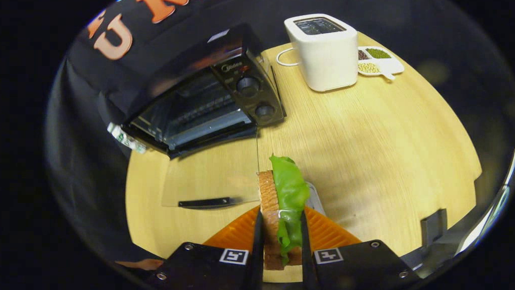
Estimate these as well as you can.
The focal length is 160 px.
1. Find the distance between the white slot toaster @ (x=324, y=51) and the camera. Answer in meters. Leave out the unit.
0.220
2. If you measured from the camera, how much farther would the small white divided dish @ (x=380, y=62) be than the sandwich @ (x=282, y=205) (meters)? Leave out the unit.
0.145
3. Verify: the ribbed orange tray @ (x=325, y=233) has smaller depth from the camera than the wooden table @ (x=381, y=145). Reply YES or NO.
YES
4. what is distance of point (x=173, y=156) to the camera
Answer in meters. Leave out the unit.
0.385
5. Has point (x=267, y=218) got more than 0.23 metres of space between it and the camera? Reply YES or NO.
NO
